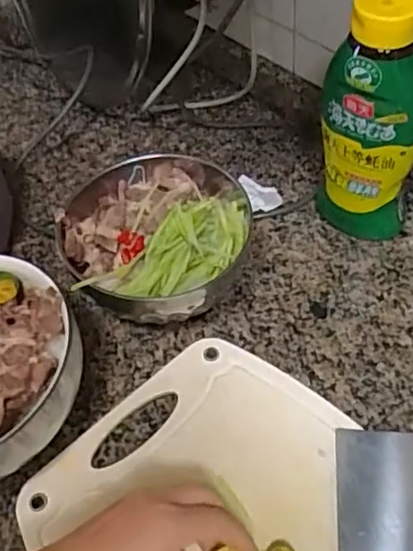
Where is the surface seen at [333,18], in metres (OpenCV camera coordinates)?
(0.136, -0.274, 0.639)

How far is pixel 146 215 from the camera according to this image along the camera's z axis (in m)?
0.576

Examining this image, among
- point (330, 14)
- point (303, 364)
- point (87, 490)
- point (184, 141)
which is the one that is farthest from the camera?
point (184, 141)

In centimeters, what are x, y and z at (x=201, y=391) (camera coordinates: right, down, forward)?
(-0.4, 10.1, 53.0)

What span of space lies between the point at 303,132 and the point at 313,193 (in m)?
0.117

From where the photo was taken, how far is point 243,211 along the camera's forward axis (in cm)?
58.0

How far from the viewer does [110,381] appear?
560mm

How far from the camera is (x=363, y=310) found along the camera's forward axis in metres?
0.570

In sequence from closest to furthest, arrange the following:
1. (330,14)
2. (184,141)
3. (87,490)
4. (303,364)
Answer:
(87,490), (303,364), (330,14), (184,141)

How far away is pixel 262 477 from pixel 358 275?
222 millimetres

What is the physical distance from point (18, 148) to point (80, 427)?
15.47 inches

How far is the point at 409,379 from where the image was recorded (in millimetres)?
523

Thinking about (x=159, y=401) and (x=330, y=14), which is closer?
(x=159, y=401)

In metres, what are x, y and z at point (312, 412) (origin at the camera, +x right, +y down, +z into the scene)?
(0.089, 0.115, 0.506)

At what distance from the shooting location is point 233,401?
1.710 ft

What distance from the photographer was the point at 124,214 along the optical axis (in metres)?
0.584

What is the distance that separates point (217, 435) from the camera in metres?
0.504

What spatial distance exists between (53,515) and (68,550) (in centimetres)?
13.7

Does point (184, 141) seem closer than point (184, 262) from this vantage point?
No

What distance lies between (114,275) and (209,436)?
16.2 centimetres

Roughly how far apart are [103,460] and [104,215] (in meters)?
0.224

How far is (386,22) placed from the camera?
0.439 meters

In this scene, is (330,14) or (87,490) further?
(330,14)
